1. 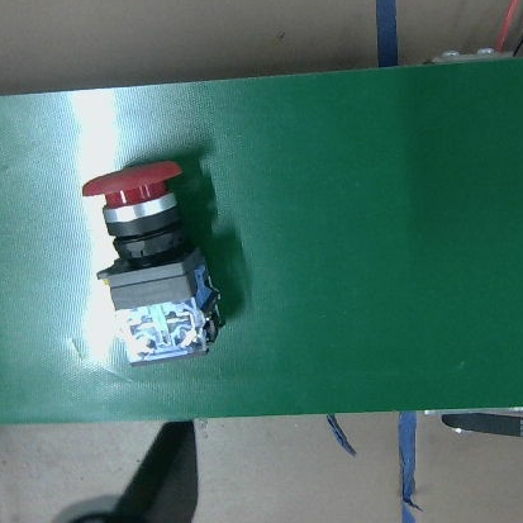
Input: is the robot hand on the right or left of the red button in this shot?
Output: Right.
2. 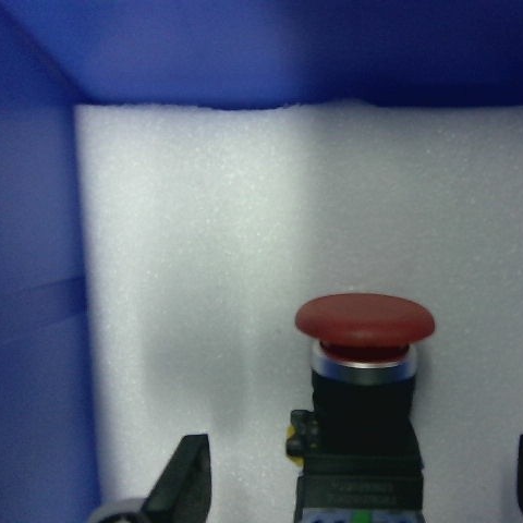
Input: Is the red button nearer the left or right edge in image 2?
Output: Right.
